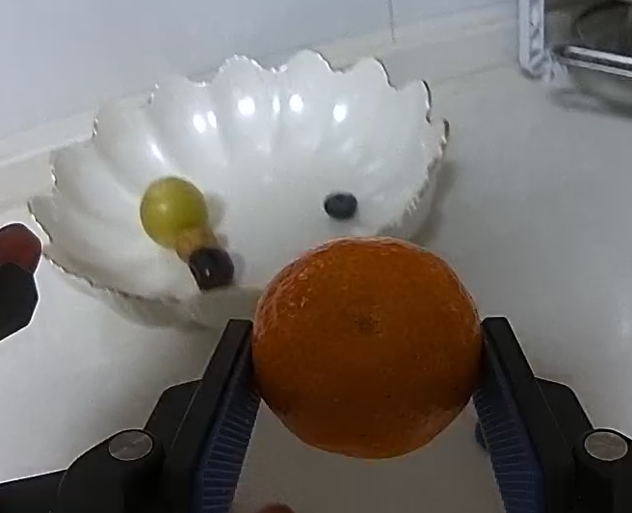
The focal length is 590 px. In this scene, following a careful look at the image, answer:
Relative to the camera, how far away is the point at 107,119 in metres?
0.455

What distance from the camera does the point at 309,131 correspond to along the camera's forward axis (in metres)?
0.478

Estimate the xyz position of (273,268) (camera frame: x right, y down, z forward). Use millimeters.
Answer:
(-28, 8, 384)

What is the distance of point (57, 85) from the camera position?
474 millimetres

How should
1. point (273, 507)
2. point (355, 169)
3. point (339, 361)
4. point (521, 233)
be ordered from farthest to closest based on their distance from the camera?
1. point (355, 169)
2. point (521, 233)
3. point (273, 507)
4. point (339, 361)

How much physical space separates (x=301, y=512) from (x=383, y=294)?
19.5 cm

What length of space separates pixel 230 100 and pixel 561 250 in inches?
11.63

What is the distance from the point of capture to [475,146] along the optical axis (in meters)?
0.461

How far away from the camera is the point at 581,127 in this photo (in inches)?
18.07

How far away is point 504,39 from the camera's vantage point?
54.4 centimetres

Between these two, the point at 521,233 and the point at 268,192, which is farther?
the point at 268,192

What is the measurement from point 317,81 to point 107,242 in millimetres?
213

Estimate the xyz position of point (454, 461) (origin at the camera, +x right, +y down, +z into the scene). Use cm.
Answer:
(6.4, 10.0, 26.8)

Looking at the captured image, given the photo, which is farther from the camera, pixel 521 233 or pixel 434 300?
pixel 521 233

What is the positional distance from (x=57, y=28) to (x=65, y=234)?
192mm

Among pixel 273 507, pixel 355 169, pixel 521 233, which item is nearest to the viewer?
pixel 273 507

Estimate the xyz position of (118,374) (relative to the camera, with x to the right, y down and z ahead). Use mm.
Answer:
(-120, 74, 344)

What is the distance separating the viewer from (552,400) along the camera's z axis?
0.089 metres

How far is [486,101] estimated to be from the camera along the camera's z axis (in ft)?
1.692

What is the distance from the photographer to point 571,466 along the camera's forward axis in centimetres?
7.4

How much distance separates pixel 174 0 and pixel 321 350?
1.437 ft

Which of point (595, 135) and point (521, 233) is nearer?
point (521, 233)
